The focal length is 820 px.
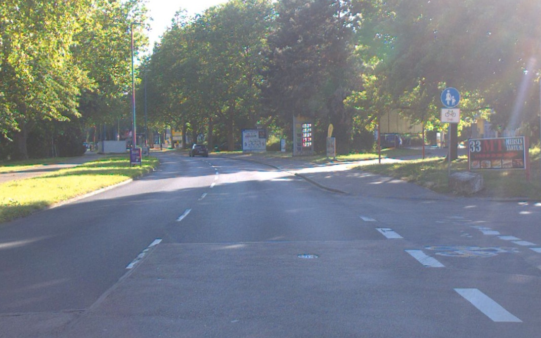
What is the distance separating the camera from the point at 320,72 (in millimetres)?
72039

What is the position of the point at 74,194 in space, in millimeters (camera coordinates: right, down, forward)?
(-6013, 749, 25118)

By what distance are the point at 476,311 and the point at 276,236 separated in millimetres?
6295

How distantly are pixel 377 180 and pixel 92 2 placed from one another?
14602mm

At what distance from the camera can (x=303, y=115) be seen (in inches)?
2785

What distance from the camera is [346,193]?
25.3 metres

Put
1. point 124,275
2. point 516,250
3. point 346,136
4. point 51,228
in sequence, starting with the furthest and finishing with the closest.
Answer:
point 346,136, point 51,228, point 516,250, point 124,275

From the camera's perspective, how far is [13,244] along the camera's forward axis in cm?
1361

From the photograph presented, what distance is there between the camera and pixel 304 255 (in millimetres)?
11195

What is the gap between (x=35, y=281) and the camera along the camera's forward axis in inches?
377

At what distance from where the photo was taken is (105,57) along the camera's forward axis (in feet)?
229

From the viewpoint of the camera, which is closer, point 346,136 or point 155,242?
point 155,242

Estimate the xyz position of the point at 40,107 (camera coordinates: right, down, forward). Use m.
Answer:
(-13.98, -3.58, 49.66)

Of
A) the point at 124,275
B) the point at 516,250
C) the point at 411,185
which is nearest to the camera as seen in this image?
the point at 124,275

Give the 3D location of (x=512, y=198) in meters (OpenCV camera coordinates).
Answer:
(6.61, 0.77, 22.18)

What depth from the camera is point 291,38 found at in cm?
7953

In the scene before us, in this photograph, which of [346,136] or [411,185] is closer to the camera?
[411,185]

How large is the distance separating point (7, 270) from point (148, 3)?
211 feet

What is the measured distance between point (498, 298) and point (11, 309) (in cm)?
476

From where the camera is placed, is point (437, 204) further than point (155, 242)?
Yes

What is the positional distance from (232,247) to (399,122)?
3548cm

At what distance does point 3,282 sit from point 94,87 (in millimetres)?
64406

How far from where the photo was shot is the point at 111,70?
222 ft
